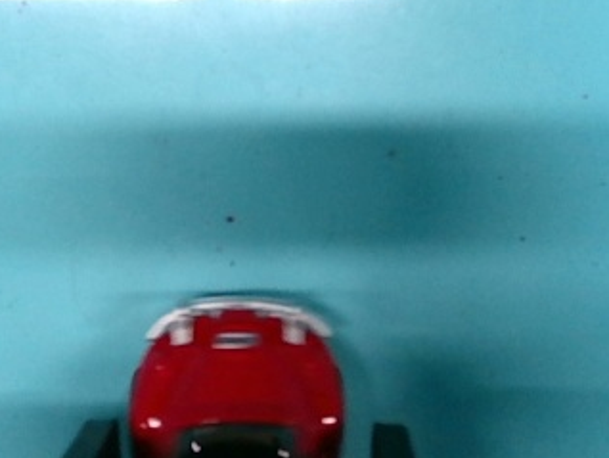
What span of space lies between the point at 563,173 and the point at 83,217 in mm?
109

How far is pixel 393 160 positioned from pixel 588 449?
0.282 ft

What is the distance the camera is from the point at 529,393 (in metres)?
0.178

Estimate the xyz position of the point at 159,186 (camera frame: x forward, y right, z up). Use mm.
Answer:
(166, -32, 10)

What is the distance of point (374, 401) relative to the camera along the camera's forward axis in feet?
0.584

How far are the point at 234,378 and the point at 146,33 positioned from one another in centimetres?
7.5

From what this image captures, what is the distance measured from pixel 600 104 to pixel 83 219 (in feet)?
0.390

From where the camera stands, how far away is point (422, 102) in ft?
0.536

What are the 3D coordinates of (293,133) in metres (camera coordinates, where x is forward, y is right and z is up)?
(0.164, -0.002, 0.021)

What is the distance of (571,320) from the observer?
175mm

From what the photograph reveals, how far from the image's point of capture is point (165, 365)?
0.154m

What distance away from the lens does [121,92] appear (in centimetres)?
16.1

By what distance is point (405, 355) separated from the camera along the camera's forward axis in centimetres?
17.6

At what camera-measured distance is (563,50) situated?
0.162m

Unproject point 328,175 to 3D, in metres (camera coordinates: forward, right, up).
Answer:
(0.166, 0.005, 0.012)

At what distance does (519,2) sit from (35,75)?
10.7cm

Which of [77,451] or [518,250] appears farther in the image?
[518,250]

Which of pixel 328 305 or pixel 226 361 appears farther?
pixel 328 305

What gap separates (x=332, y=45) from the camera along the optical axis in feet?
0.525
